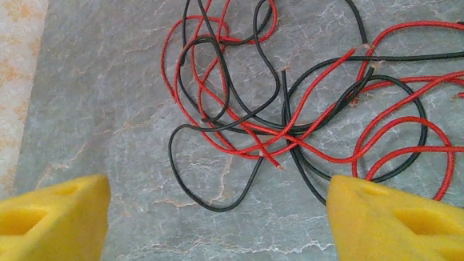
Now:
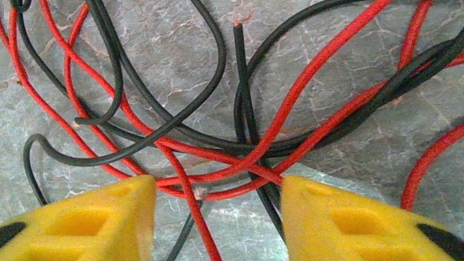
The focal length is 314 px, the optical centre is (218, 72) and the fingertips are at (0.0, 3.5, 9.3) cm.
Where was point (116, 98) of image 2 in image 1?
[225, 105]
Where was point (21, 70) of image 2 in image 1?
[176, 95]
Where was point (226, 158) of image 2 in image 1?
[273, 132]
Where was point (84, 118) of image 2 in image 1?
[206, 119]
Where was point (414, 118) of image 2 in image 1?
[362, 114]
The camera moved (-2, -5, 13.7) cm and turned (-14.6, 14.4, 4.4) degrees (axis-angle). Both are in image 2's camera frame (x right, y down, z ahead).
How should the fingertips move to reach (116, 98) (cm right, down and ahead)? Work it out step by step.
In image 1: (225, 105)
Lens distortion: small
Without the rotation = (225, 105) rotated by (14.6, -14.4, -4.4) degrees = (144, 26)
Shift in y = 26 - 98 = -72 px
Pixels from centre = 26 - 72 = -46 px
Depth = (focal length * move down - pixels from centre * move ahead) / shift = (314 * (-5) - (-46) * 13.7) / (-72) = (-1570 - (-630.2)) / (-72) = -939.8 / (-72) = 13.1 cm
Right of the camera = (x - centre x) * depth / focal length = (116 - 218) * 13.1 / 314 = -4.3 cm
Down from the camera = (y - centre y) * depth / focal length = (98 - 72) * 13.1 / 314 = 1.1 cm
From the fingertips = (right, down, depth) - fingertips = (-4.3, 1.1, 13.1) - (0.0, 3.5, 9.3) = (-4.3, -2.4, 3.8) cm
Would the fingertips close on that exact spot? no
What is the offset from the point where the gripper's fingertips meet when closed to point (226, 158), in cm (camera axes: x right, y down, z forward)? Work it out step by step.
In image 1: (273, 132)
Lens distortion: small
Without the rotation = (273, 132) rotated by (14.6, -14.4, -4.4) degrees = (194, 49)
Shift in y = 49 - 158 = -109 px
Pixels from centre = 49 - 72 = -23 px
Depth = (focal length * move down - pixels from centre * move ahead) / shift = (314 * (-5) - (-23) * 13.7) / (-109) = (-1570 - (-315.1)) / (-109) = -1254.9 / (-109) = 11.5 cm
Right of the camera = (x - centre x) * depth / focal length = (226 - 218) * 11.5 / 314 = 0.3 cm
Down from the camera = (y - centre y) * depth / focal length = (158 - 72) * 11.5 / 314 = 3.1 cm
From the fingertips = (right, down, depth) - fingertips = (0.3, 3.1, 11.5) - (0.0, 3.5, 9.3) = (0.3, -0.4, 2.2) cm
Would the fingertips close on that exact spot? no
